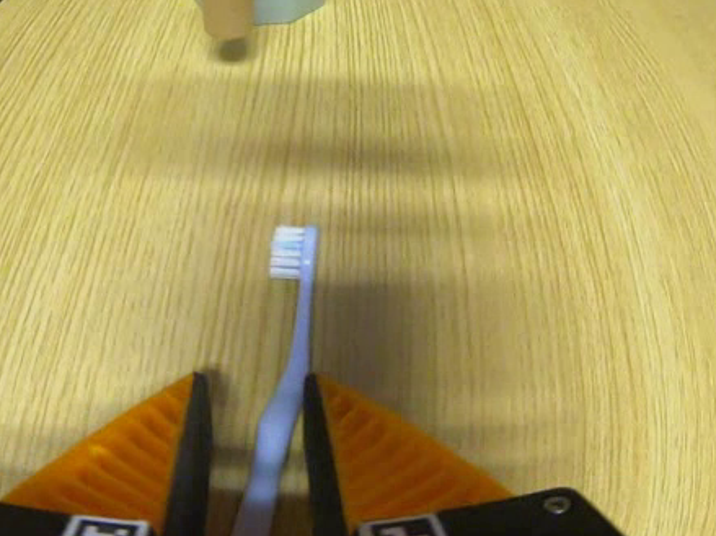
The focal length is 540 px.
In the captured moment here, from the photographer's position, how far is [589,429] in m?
0.17

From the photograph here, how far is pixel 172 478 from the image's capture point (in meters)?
0.10

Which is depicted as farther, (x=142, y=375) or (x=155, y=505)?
(x=142, y=375)

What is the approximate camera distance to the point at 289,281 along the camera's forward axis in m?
0.17

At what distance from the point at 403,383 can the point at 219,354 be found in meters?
0.06

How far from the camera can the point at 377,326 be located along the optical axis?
16.9 centimetres

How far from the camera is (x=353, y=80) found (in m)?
0.21

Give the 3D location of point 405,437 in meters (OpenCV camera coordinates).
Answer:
(0.013, 0.048, 0.123)

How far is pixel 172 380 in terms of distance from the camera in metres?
0.15

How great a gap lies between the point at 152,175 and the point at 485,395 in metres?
0.15

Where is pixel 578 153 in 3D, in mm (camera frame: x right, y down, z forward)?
(100, -51, 213)

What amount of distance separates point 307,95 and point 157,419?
15.3 centimetres

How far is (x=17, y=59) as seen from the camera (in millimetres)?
188

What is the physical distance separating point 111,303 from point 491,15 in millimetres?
246

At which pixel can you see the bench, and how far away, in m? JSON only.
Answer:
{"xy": [508, 248], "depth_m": 0.188}

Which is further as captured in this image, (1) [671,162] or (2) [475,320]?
(1) [671,162]

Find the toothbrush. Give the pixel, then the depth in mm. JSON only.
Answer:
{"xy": [276, 435], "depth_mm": 147}

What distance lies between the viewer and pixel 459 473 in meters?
0.11

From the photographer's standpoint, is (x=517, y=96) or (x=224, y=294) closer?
(x=224, y=294)
